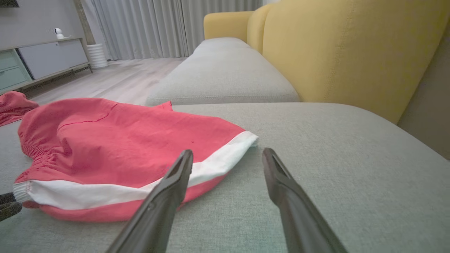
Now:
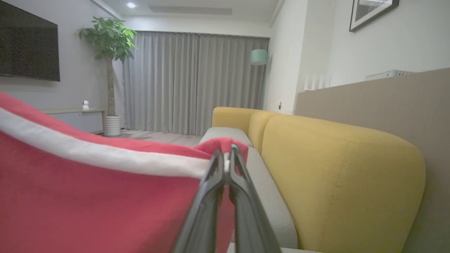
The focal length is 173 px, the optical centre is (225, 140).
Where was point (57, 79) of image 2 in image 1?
[15, 4]
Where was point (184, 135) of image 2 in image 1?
[176, 58]
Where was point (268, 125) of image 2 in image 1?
[268, 16]
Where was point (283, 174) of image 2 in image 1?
[286, 57]
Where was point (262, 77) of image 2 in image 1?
out of view
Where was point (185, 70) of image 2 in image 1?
out of view
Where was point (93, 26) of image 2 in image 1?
out of view
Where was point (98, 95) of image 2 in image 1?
[68, 21]
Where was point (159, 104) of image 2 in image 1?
[141, 24]
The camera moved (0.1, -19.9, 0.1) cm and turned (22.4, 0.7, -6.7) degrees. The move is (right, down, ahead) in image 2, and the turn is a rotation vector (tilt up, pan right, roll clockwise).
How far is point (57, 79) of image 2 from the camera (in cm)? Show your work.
In image 1: (15, 4)
Lens distortion: too large to triangulate
Estimated depth ≈ 218.4 cm
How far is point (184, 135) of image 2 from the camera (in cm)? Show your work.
In image 1: (176, 58)
Lens distortion: small
With the camera's turn undone = (176, 58) rotated by (-22.4, -0.7, 6.7) degrees = (184, 126)
Parallax in y = 126 - 135 = -9 px, too small to triangulate
Estimated depth ≈ 369.9 cm
